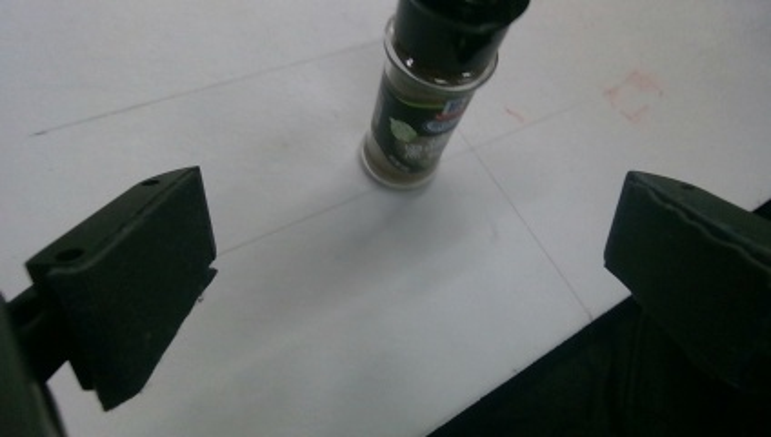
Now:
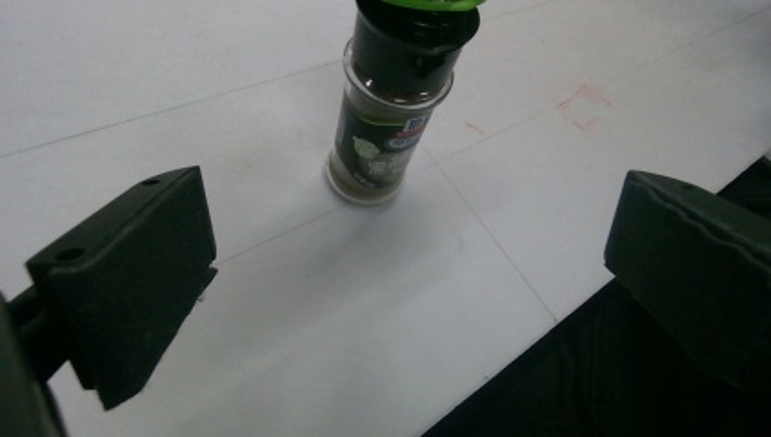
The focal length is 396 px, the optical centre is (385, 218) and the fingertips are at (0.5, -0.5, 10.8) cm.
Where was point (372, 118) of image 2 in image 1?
[411, 99]
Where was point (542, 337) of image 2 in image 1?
[576, 333]
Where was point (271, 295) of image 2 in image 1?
[300, 276]
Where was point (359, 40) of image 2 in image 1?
[402, 17]
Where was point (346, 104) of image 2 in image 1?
[385, 85]
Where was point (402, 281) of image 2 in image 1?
[432, 268]
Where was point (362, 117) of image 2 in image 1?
[401, 98]
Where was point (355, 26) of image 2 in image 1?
[398, 2]
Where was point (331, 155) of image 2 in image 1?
[367, 137]
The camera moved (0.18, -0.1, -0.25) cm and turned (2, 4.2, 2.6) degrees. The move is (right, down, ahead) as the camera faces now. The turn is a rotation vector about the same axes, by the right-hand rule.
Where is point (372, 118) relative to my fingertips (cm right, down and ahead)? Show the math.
In image 1: (411, 99)
Lens distortion: small
Corrected for the turn = (411, 99) rotated by (-2, -4.2, -2.6) degrees = (377, 114)
Shift in x = 377 - 372 = 5 px, too small to triangulate
Depth ≈ 15.0 cm
Right of the camera = (x - centre x) × depth / focal length = (372 - 385) × 15.0 / 396 = -0.5 cm
Down from the camera = (y - centre y) × depth / focal length = (118 - 218) × 15.0 / 396 = -3.8 cm
From the fingertips = (right, down, depth) - fingertips = (-0.5, -3.8, 15.0) - (0.5, -0.5, 10.8) = (-1.0, -3.3, 4.2) cm
Would closing now pinch that exact spot? no
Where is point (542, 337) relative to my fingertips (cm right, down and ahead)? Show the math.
In image 1: (576, 333)
Lens distortion: small
Corrected for the turn = (576, 333) rotated by (-2, -4.2, -2.6) degrees = (548, 336)
Shift in x = 548 - 542 = 6 px, too small to triangulate
Depth ≈ 19.3 cm
Right of the camera = (x - centre x) × depth / focal length = (542 - 385) × 19.3 / 396 = 7.7 cm
Down from the camera = (y - centre y) × depth / focal length = (337 - 218) × 19.3 / 396 = 5.8 cm
From the fingertips = (right, down, depth) - fingertips = (7.7, 5.8, 19.3) - (0.5, -0.5, 10.8) = (7.2, 6.3, 8.5) cm
Would closing now pinch that exact spot? no
